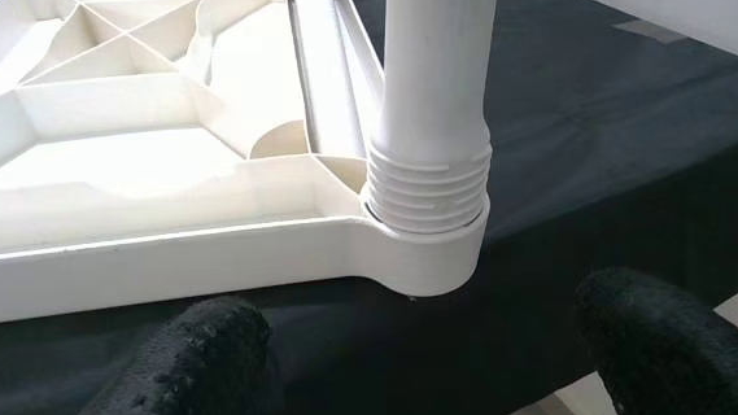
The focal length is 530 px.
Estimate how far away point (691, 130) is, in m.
0.343
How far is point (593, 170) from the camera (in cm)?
30.5
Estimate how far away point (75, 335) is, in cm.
20.9
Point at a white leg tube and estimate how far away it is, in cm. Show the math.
Location: (431, 142)
Edge pixels: (385, 86), (483, 95)
Apparent size = sqrt((483 - 385)^2 + (95 - 86)^2) = 98 px
Physical size ≈ 3.5 cm
Distance = focal length * physical size / apparent size = 530 * 3.5 / 98 = 18.9 cm
